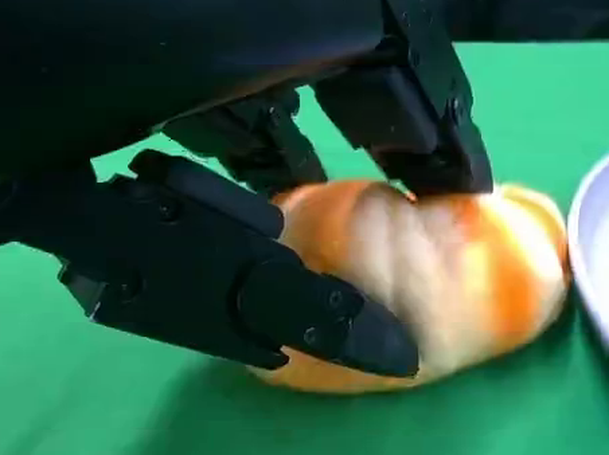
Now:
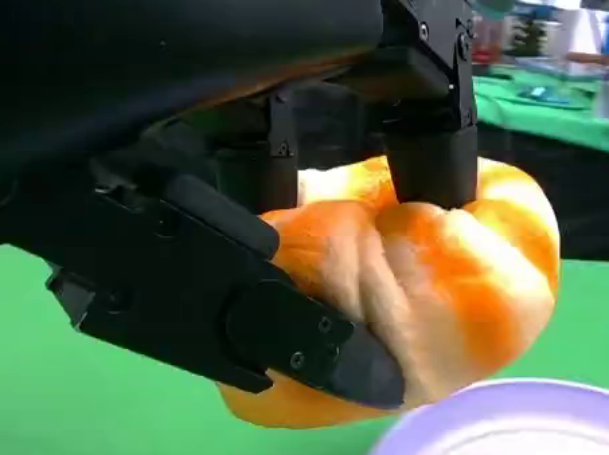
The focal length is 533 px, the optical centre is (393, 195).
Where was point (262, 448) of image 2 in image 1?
hidden
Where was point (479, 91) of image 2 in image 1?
out of view
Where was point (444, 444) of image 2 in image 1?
out of view
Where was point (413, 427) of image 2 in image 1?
out of view
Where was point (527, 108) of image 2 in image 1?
out of view
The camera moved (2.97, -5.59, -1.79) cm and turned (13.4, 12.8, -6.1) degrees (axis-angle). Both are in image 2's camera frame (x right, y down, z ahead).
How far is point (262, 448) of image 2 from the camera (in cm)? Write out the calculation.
In image 1: hidden, so can't triangulate
Estimated depth ≈ 23.2 cm
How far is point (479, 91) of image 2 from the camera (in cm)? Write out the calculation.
In image 1: out of view, so can't triangulate
Estimated depth ≈ 87.9 cm
